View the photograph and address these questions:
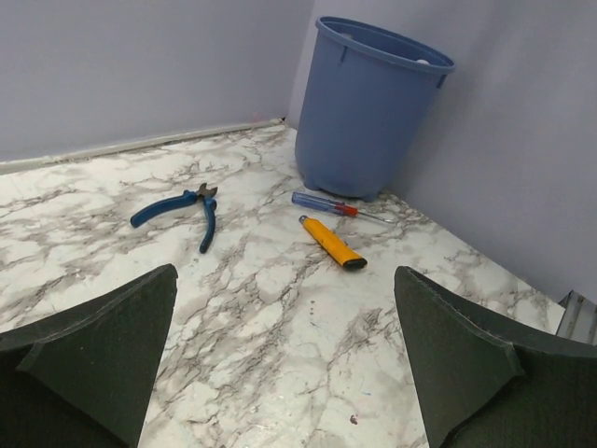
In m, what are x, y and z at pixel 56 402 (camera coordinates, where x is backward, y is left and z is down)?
(-0.076, 0.051, 0.037)

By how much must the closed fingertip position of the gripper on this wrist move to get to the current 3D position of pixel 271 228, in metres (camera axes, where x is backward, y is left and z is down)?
(-0.439, 0.041, -0.019)

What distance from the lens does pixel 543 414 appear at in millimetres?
61

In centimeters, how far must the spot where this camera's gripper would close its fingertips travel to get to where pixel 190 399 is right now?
27.1

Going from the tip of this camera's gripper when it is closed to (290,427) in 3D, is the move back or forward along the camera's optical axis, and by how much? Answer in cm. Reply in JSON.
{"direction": "forward", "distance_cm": 20.7}

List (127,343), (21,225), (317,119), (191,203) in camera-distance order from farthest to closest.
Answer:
(317,119) → (191,203) → (21,225) → (127,343)

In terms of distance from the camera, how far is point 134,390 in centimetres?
11.1

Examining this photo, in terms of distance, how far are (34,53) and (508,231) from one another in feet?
2.722

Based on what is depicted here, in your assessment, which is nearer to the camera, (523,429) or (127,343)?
(523,429)

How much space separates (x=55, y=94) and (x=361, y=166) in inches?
19.81

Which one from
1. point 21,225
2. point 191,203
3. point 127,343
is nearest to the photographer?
point 127,343

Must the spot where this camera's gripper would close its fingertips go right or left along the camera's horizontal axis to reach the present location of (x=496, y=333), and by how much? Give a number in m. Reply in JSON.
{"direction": "right", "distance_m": 0.050}

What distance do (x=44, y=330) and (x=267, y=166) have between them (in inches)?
26.32

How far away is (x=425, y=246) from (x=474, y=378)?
0.609 metres

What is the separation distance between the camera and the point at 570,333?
22.81 inches

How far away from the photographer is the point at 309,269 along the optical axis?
0.537 metres

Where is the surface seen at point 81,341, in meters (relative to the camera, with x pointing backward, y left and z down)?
(-0.084, 0.051, 0.026)

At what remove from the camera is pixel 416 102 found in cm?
58.2

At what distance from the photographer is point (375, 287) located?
545 mm

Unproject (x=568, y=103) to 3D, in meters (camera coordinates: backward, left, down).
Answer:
(-0.572, -0.422, -0.198)

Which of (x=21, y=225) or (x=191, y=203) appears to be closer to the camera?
(x=21, y=225)

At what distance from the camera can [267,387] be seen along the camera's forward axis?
0.382 m

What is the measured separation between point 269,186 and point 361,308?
0.970 feet

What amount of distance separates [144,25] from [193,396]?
1.853ft

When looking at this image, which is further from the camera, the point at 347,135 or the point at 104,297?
the point at 347,135

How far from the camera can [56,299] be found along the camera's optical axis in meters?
0.397

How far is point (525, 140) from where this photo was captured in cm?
62.7
